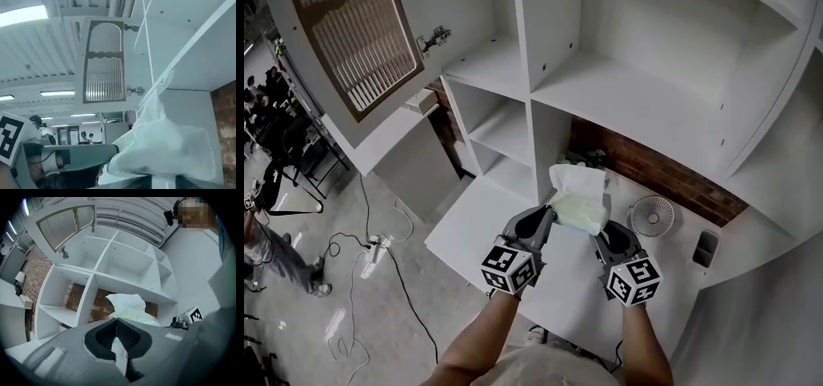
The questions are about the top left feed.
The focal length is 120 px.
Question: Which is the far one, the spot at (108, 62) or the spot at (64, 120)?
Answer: The spot at (64, 120) is more distant.

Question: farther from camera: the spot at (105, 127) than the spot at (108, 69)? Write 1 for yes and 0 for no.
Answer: 1

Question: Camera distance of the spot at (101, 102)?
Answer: 63.6 centimeters.

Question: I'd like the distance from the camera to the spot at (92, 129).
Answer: Maybe 461.4 centimeters.

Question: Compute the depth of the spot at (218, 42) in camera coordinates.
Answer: 15.8 centimeters.

